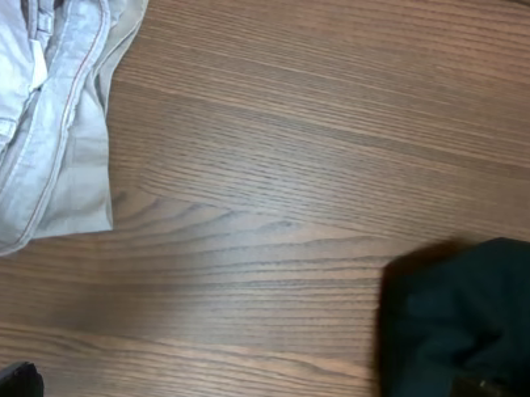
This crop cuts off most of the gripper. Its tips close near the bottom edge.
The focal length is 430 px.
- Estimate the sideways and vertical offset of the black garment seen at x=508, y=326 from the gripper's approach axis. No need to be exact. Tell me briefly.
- Go 22 cm to the right and 16 cm down.
